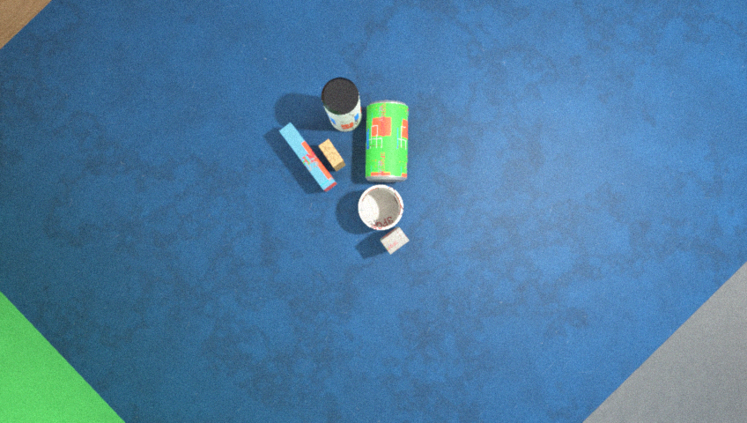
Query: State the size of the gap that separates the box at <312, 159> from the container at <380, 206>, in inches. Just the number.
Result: 1.9
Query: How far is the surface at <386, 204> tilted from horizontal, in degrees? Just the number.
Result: 0
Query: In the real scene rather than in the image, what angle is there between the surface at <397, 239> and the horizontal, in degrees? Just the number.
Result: 0
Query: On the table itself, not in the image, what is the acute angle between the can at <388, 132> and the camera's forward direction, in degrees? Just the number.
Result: 5
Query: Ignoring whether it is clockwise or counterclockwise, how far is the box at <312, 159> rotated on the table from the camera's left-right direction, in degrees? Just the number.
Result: 53
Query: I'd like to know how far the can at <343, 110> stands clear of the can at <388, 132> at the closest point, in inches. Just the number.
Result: 0.4
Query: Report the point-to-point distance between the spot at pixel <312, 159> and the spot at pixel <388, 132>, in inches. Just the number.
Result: 4.9
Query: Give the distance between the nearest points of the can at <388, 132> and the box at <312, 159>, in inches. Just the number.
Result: 1.9
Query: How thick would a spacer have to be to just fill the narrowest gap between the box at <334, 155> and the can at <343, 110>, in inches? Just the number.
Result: 1.1
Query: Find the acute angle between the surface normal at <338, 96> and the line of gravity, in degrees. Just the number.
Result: 0
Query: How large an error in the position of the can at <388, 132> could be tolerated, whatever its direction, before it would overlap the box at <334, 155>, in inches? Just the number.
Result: 1.3
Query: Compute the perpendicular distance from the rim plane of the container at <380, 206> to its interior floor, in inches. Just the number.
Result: 2.5
